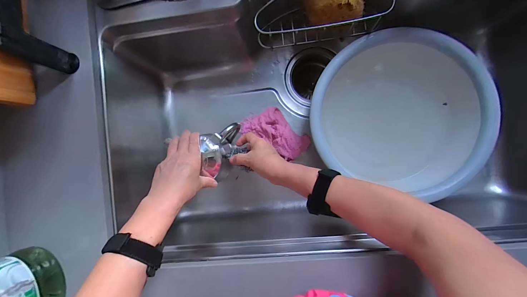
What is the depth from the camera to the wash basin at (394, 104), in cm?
51.2
